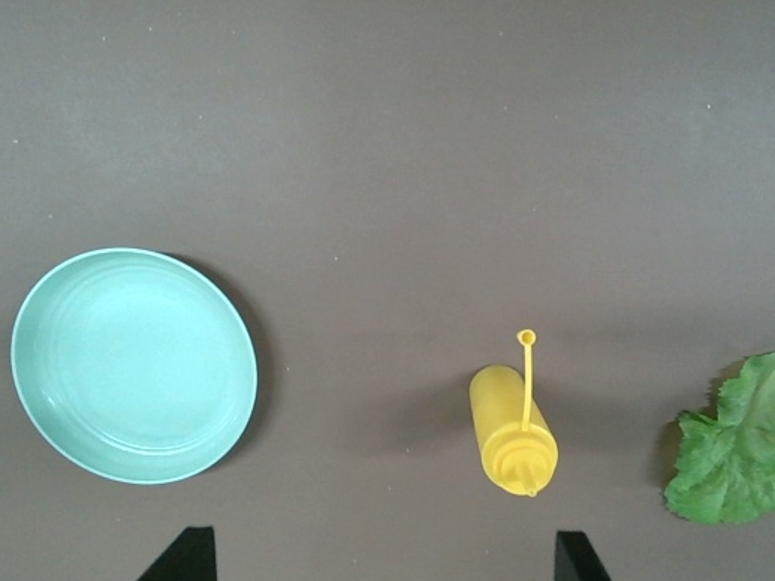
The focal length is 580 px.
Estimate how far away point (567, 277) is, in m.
0.48
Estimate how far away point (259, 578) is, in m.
0.54
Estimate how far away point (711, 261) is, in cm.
47.5
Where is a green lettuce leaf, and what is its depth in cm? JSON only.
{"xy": [739, 458], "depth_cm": 50.2}
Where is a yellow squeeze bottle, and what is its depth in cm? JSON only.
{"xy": [516, 442], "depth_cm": 35.1}
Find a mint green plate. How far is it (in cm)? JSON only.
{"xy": [133, 357], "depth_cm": 48.5}
